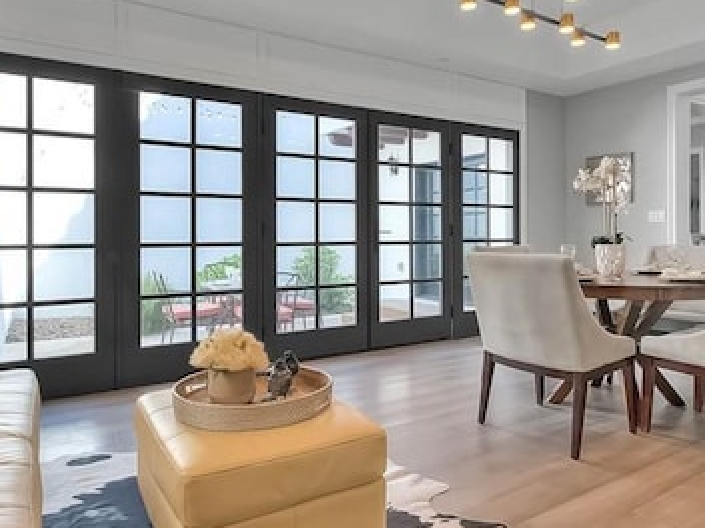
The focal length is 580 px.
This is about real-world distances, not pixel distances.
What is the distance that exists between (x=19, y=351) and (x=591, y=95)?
5.58m

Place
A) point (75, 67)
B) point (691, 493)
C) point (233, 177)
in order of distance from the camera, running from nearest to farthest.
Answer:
1. point (691, 493)
2. point (75, 67)
3. point (233, 177)

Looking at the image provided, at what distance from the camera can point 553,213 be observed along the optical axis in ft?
19.9

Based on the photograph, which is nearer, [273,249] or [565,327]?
[565,327]

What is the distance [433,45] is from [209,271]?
2503 mm

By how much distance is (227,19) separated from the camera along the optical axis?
3954 millimetres

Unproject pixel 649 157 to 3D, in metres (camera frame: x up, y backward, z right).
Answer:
(1.03, -5.38, 2.85)

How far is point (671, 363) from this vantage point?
2.73 metres

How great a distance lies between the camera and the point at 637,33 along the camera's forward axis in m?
4.79

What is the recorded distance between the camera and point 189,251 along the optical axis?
4007 mm

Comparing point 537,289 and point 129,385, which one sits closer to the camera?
point 537,289

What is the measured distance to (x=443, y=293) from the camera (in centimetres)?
536

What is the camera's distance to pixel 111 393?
3727mm

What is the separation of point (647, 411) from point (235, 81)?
330 centimetres

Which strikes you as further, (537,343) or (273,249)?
(273,249)

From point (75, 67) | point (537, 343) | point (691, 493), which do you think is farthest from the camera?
point (75, 67)

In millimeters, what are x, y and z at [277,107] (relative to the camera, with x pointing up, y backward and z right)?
(1193, -4298, -562)

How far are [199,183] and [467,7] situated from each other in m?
2.15

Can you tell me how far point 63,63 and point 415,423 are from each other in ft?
9.73

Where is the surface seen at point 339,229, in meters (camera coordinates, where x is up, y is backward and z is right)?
(0.30, -4.69, -0.10)

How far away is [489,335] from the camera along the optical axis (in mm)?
2983

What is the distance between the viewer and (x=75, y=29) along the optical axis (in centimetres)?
350

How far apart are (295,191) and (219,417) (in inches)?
117
